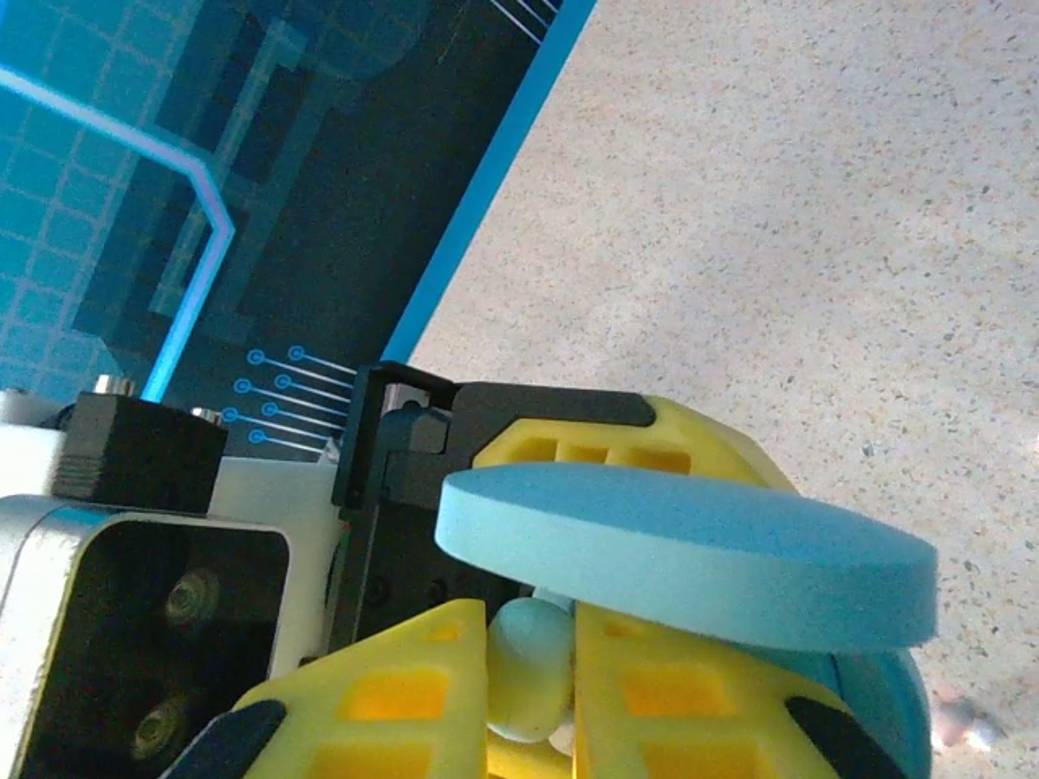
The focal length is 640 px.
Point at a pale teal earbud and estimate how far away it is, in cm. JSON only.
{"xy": [530, 679], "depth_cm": 7.2}
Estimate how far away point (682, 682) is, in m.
0.070
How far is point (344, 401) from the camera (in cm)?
77.6
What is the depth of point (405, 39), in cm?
63.2
